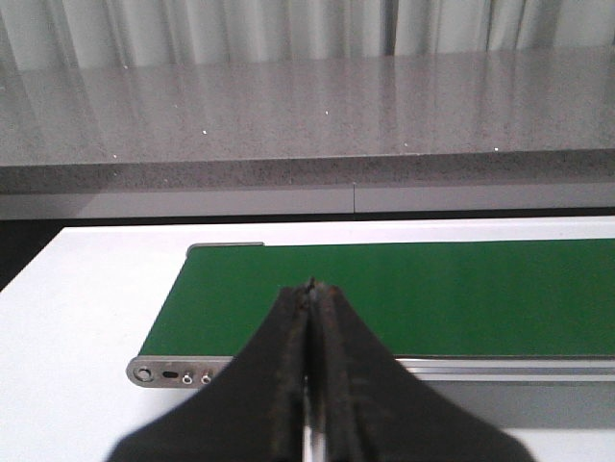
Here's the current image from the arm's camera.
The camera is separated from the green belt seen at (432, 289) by 39.9 centimeters.
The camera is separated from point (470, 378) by 33.5 centimeters.
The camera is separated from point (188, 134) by 70.2 centimeters.
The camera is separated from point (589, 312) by 36.2 centimeters.
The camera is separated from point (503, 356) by 32.9 centimeters.
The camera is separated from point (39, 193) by 65.6 centimeters.
